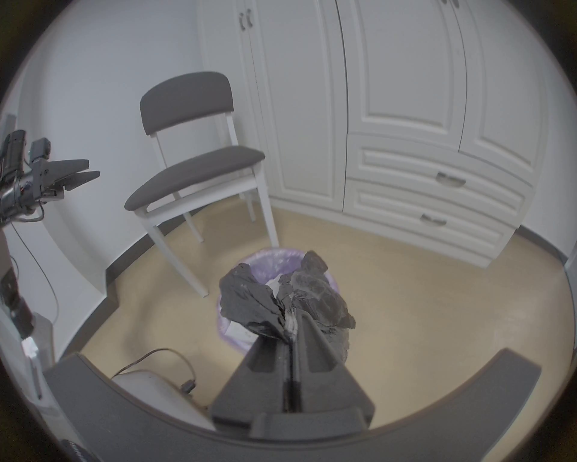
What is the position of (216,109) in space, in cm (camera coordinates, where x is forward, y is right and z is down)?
(50.7, -29.6, -50.1)

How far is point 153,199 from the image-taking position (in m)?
0.29

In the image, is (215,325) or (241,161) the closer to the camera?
(241,161)

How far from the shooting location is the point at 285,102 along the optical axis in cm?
54.0

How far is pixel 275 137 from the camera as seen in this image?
676 millimetres

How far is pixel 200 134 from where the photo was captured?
3.023 ft

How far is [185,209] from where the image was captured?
357 millimetres

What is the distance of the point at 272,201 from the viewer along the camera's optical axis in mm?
982

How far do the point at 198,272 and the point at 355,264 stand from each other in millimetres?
700

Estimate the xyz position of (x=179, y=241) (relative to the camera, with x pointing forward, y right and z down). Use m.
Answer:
(0.856, -0.681, 0.065)

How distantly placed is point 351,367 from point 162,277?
89.5 cm

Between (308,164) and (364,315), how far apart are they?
644mm

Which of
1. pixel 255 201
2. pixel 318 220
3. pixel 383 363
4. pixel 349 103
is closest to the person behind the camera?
pixel 383 363

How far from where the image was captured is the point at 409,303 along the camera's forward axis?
0.42 meters

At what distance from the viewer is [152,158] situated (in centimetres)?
72.3

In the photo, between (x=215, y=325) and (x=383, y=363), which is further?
(x=215, y=325)

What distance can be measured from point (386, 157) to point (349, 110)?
21.2 cm

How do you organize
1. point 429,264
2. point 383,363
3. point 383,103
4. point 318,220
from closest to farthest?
point 383,363, point 383,103, point 429,264, point 318,220

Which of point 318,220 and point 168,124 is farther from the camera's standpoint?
point 318,220

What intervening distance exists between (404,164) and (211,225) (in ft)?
3.44

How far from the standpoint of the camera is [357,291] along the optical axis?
50.1cm

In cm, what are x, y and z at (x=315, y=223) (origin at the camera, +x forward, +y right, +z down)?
(82.4, 14.7, -4.1)

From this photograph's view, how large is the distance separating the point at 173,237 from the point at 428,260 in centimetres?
142.4
